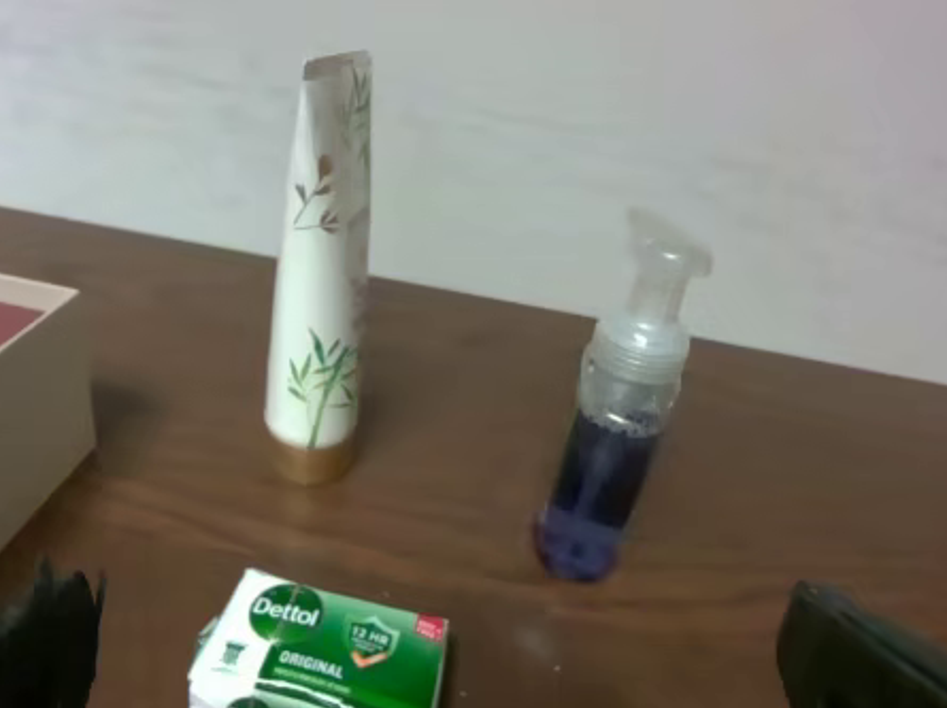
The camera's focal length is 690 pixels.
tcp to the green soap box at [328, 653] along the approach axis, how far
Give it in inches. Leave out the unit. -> 4.4
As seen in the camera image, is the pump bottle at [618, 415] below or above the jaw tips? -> above
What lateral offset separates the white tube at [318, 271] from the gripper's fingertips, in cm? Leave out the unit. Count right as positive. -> -5.5
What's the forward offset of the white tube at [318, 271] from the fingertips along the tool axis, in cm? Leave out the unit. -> 23.0
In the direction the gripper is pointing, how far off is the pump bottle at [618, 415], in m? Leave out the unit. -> 0.190
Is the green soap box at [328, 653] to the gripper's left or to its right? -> left
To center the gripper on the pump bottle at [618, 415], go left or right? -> right
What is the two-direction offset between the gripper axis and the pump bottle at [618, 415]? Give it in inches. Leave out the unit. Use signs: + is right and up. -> 3.0, -2.5
